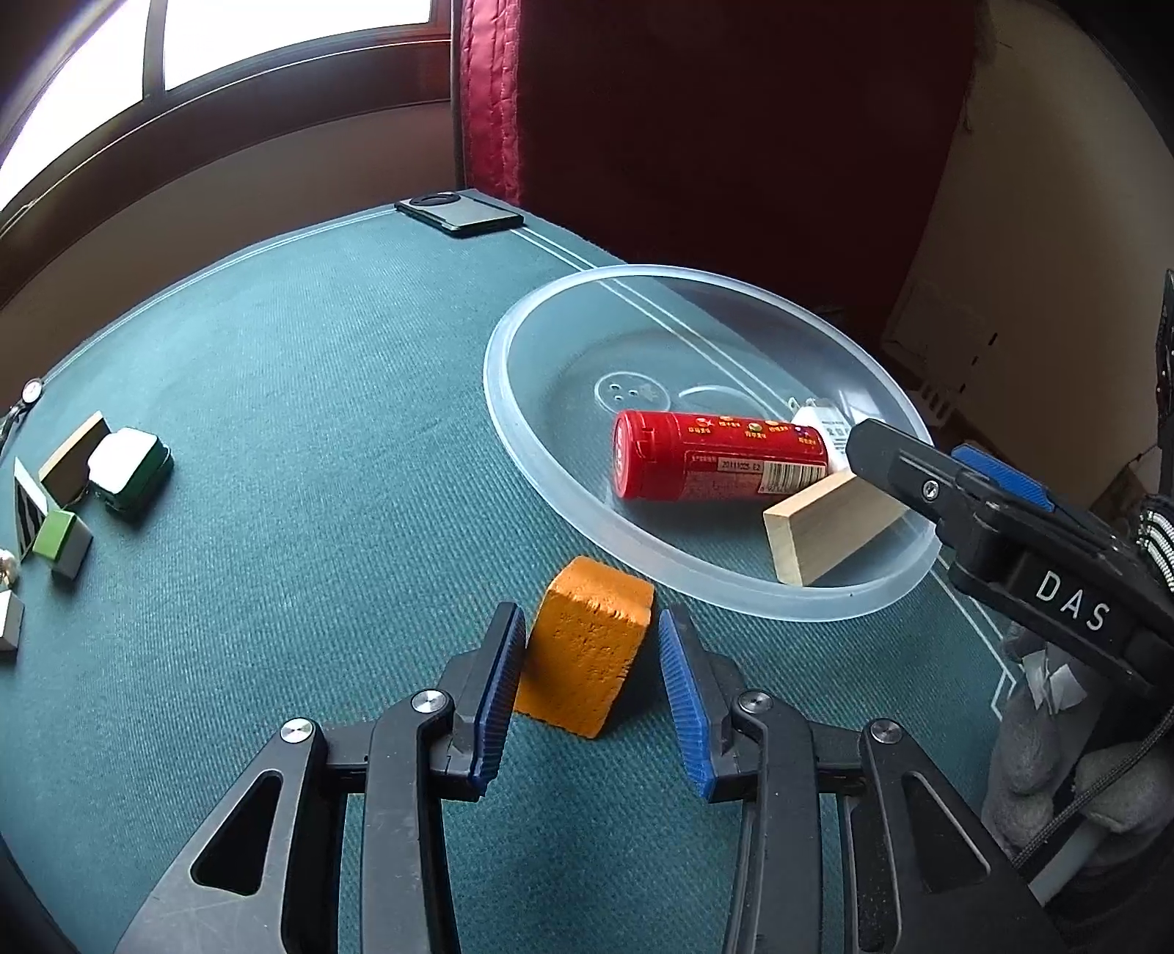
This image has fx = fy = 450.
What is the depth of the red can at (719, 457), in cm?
17.3
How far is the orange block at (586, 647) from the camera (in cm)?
11.6
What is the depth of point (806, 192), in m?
0.66
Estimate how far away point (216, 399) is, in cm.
19.1
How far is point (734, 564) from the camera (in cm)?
16.7
